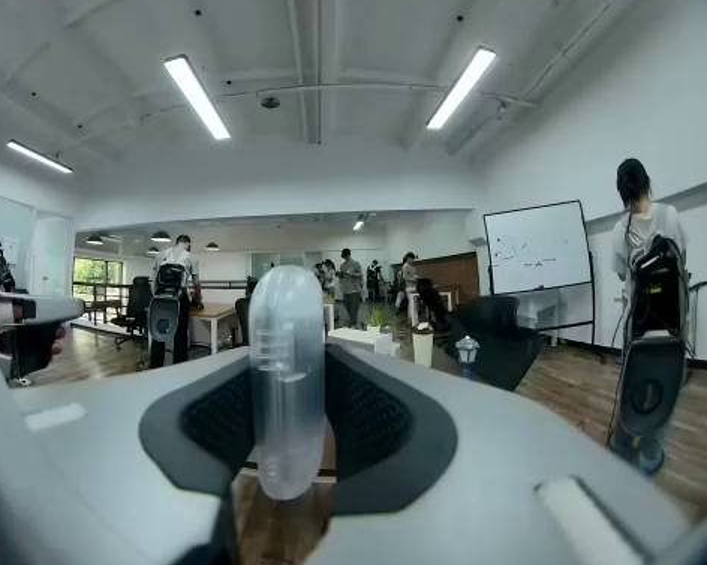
Depth-wise, pixel (345, 33) or pixel (147, 129): which comes first?

pixel (345, 33)

Give me the depth of pixel (294, 158). Roughly is fine. Don't use digits.

three hundred sixteen centimetres

Give me the depth of pixel (232, 269). Roughly is fine. Don't use digits.

five hundred one centimetres

I need the actual distance from pixel (442, 233) to pixel (164, 210), not the on-screen one. Roughly is fine. Don't use digits.

five hundred fifty-two centimetres

Pixel (442, 233) vs pixel (216, 198): is the first one nearer the camera? (yes/no)

no

Can you estimate how far pixel (232, 269) is from pixel (294, 158)? Roughly is fine. Don't use digits.

three hundred twenty-four centimetres

What's the depth to pixel (164, 210)? Roughly is fine. Don't use digits.

two hundred eighty-two centimetres

